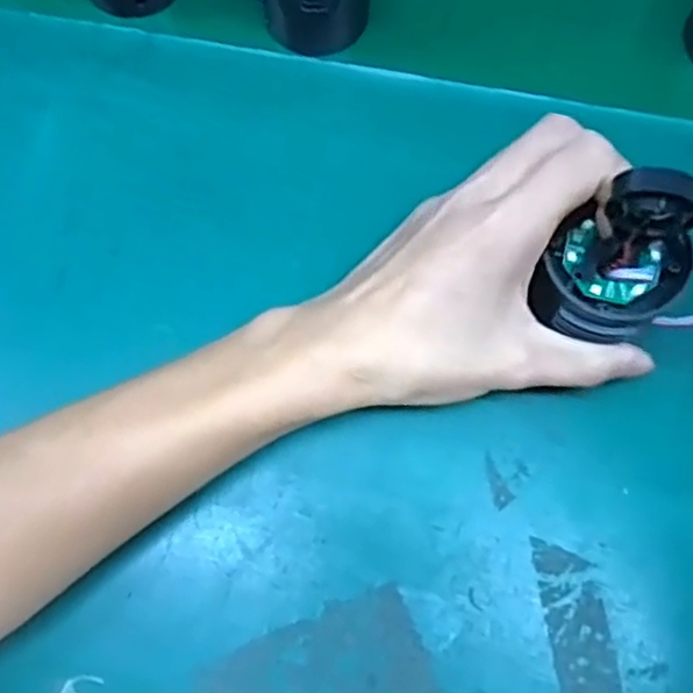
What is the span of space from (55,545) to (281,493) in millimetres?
92

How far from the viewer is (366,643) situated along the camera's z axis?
0.321 meters

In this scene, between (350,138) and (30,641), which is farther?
(350,138)

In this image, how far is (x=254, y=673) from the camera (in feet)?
1.039

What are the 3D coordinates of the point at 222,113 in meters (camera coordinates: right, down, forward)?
(-0.063, -0.118, 0.390)

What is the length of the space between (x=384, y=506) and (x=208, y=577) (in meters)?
0.077

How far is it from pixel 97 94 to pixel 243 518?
0.220 metres

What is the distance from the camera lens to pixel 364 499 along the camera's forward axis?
33.2 centimetres

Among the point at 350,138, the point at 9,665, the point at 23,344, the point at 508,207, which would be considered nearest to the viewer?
the point at 508,207

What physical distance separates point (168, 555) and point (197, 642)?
0.117 feet

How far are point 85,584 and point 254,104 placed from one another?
0.238 m

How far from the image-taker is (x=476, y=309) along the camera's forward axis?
0.967ft

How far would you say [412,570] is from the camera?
32.7 centimetres

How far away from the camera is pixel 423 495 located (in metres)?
0.334

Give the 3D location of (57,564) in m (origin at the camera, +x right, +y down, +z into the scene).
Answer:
(-0.106, 0.080, 0.292)

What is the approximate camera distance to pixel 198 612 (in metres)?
0.322

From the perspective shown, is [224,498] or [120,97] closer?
[224,498]

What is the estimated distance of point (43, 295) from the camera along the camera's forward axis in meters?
0.363

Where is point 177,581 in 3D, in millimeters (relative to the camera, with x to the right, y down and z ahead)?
(-69, 95, 325)

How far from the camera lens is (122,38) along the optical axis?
38.4 centimetres

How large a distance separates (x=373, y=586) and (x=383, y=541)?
1.8 centimetres

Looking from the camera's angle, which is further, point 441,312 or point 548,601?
point 548,601

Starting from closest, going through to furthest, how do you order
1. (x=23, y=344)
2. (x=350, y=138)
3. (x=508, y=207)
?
(x=508, y=207) → (x=23, y=344) → (x=350, y=138)
